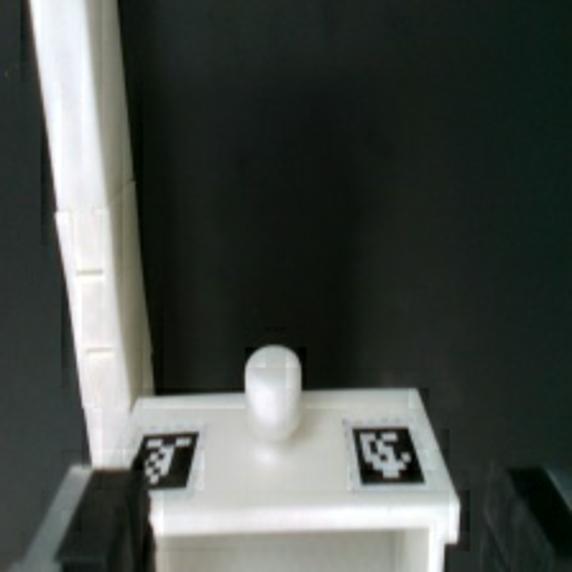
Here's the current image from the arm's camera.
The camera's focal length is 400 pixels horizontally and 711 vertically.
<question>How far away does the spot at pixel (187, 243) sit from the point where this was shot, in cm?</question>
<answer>I'd say 19.7 cm.</answer>
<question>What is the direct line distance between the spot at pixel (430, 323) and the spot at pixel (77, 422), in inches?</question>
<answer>Around 7.4 in.</answer>
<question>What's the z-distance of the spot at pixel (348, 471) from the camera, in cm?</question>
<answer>Roughly 13.1 cm.</answer>
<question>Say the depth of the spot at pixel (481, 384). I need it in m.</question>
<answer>That's 0.211 m.</answer>
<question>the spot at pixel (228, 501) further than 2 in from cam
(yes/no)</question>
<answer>Yes</answer>
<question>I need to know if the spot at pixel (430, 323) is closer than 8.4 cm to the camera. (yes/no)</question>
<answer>No</answer>
